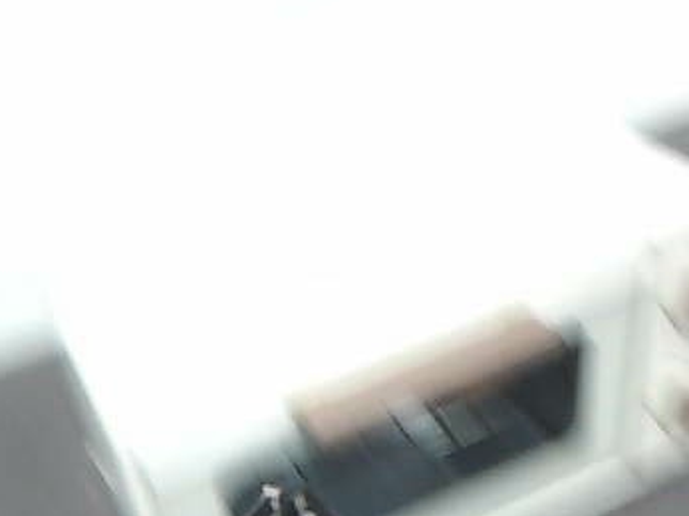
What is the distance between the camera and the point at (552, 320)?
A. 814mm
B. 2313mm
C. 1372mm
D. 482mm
D. 482mm
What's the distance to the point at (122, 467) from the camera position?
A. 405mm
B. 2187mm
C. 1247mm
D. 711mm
A. 405mm
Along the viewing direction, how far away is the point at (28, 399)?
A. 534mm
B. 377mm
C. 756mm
C. 756mm
